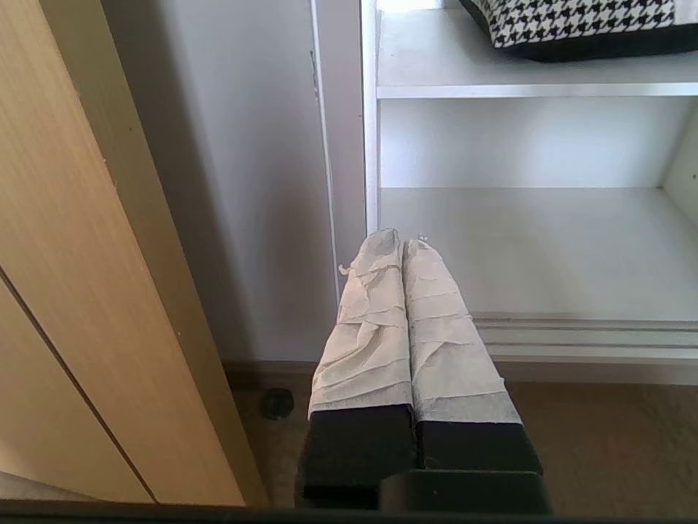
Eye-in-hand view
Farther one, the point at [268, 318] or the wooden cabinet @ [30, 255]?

The point at [268, 318].

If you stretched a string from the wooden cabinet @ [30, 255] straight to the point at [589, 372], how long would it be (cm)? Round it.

Approximately 91 cm.

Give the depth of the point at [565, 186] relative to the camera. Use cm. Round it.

Approximately 124 cm.

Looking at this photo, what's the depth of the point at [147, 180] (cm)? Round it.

Approximately 33 cm.

